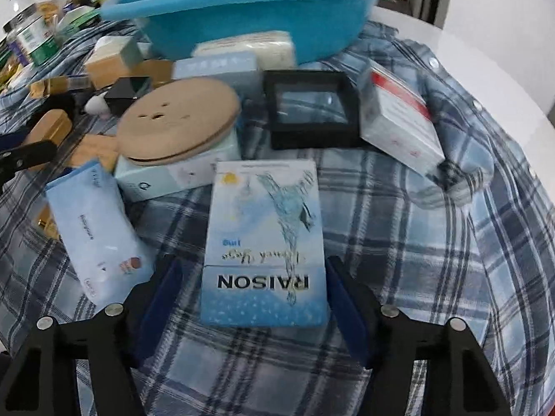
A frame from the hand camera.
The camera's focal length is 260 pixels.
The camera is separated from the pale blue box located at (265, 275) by 99 millimetres.
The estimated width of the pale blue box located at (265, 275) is 50 millimetres.
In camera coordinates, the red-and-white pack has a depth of 121 millimetres.
